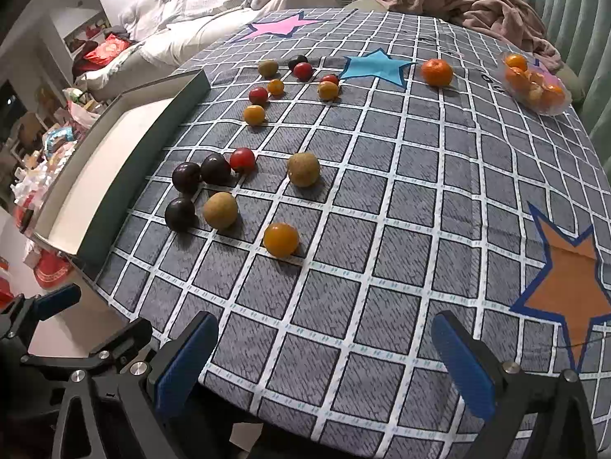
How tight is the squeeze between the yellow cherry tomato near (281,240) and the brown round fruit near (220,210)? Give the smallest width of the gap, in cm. 3.1 centimeters
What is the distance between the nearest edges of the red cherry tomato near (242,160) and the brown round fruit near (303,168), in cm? 3.5 centimeters
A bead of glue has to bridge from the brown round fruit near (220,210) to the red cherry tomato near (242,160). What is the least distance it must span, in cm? 3.2 centimeters
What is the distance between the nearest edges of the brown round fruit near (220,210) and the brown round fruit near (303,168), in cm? 4.2 centimeters
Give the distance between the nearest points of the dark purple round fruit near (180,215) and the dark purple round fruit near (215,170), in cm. 2.5 centimeters
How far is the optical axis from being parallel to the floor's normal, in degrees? 30°
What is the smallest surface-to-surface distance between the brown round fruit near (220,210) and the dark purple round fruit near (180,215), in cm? 1.7 centimeters
